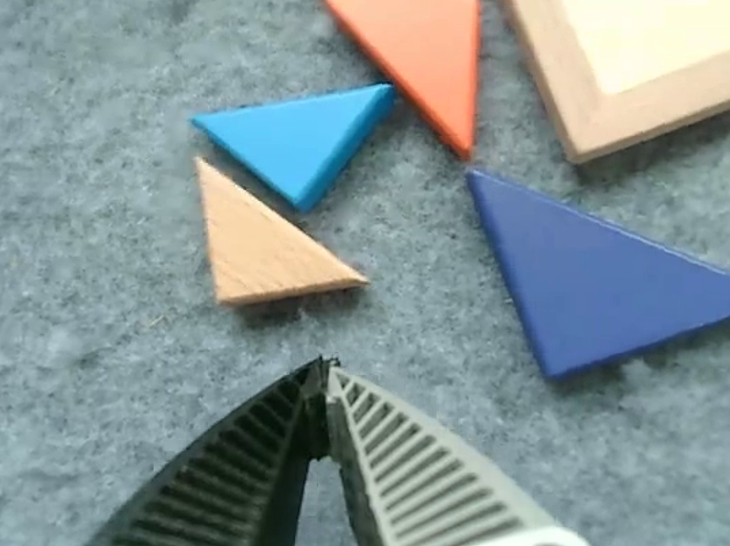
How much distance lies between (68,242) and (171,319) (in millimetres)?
34

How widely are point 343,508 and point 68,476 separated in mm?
67

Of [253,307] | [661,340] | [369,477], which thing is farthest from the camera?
[253,307]

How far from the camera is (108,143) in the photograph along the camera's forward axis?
0.15m

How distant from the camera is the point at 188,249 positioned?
0.15 m

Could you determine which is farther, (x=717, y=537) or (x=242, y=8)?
(x=242, y=8)

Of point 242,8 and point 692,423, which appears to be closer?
point 692,423

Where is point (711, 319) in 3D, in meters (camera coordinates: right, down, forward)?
(0.068, 0.009, 0.121)

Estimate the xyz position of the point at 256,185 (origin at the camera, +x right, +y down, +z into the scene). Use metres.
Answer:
(-0.026, -0.021, 0.147)

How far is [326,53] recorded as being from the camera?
0.15m

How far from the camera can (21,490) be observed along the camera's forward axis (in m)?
0.15

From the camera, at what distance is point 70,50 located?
6.26 inches

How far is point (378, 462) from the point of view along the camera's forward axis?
9.6cm

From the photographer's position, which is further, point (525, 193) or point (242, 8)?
point (242, 8)

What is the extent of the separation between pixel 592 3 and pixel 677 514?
0.11 metres

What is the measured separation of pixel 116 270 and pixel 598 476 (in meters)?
0.12

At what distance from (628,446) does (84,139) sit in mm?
147

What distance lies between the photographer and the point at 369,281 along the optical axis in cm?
14.1

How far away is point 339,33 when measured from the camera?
14.8cm

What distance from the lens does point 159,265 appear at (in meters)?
0.15

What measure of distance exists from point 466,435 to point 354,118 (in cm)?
7.4

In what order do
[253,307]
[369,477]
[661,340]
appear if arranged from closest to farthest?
[369,477]
[661,340]
[253,307]

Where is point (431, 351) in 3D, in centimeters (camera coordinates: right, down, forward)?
(1.5, 1.8, 13.7)
